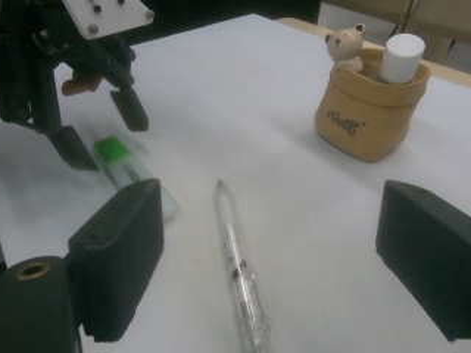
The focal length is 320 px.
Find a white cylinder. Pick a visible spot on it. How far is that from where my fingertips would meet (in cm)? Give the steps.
Where the fingertips would meet: pixel (266, 195), depth ≈ 11.2 cm
White cylinder: pixel (405, 44), depth ≈ 22.6 cm
Ahead = object depth - fingertip depth = 22.6 - 11.2 = 11.4 cm
Right of the fingertips ≈ 10.8 cm
Down from the fingertips ≈ -10.0 cm
Distance = √(ahead² + right² + down²) = √(11.4² + 10.8² + (-10.0)²) = 18.6 cm
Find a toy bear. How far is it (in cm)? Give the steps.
Position in the image: (343, 40)
Edges: (326, 45), (360, 47)
Size in the image = √((360 - 326)² + (47 - 45)²) = 34 px
True size ≈ 2.7 cm
Depth = focal length · true size / size in the image = 320 · 2.7 / 34 = 25.4 cm
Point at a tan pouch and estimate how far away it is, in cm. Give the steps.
Position in the image: (365, 109)
Edges: (328, 84), (409, 119)
Size in the image = √((409 - 328)² + (119 - 84)²) = 88 px
True size ≈ 7.3 cm
Depth = focal length · true size / size in the image = 320 · 7.3 / 88 = 26.5 cm
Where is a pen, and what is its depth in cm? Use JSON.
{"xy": [250, 314], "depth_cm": 18.1}
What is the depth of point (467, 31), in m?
1.380
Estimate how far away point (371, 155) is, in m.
0.284
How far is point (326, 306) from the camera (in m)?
0.192
